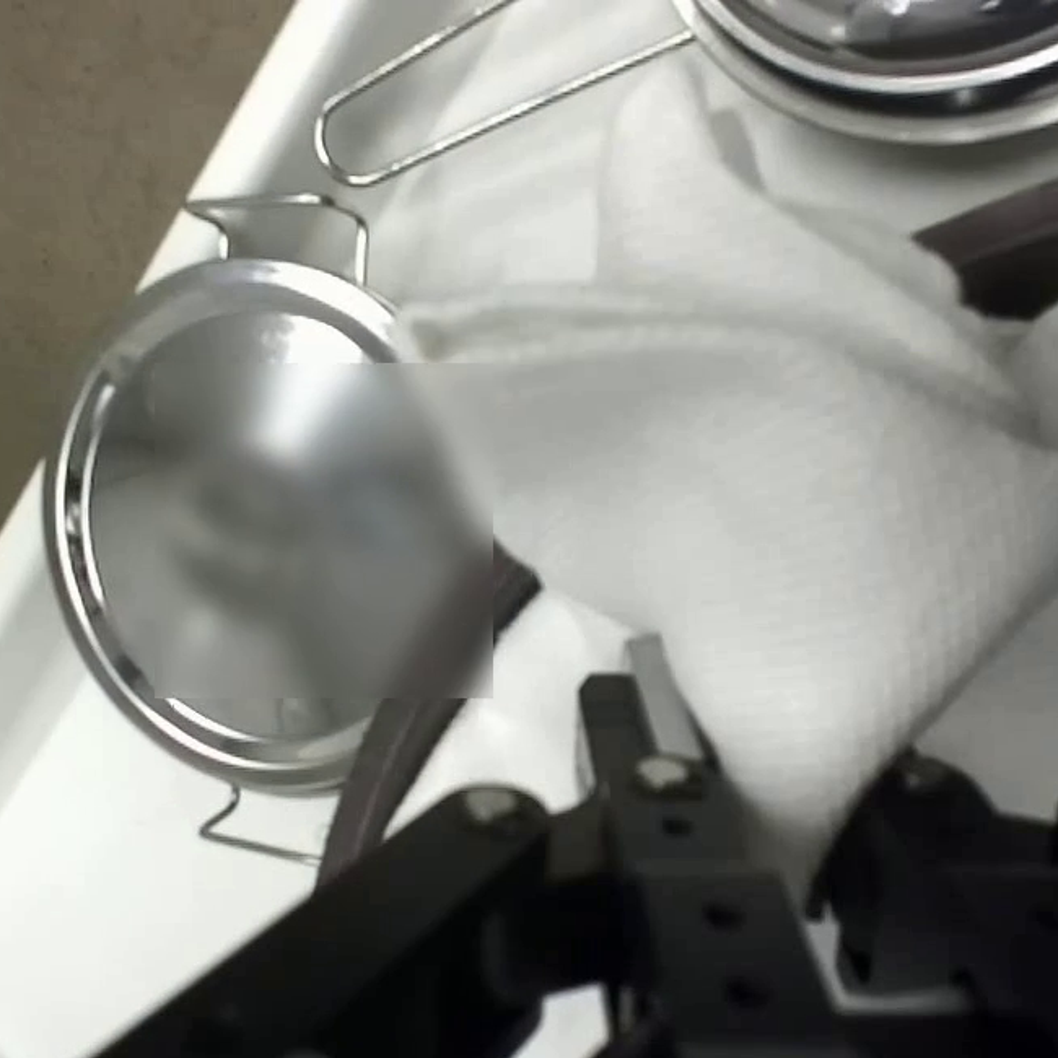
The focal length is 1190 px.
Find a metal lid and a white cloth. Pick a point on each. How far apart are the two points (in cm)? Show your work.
Metal lid: at (251, 510), depth ≈ 22.8 cm
White cloth: at (786, 466), depth ≈ 13.5 cm
Difference across the image ≈ 7.9 cm
Depth difference = 22.8 - 13.5 = 9.3 cm
Straight-line distance = √(difference across the image² + depth difference²) = √(7.9² + 9.3²) = 12.2 cm
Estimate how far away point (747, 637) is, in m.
0.14
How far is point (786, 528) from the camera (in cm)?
13.5
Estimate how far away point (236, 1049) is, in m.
0.09
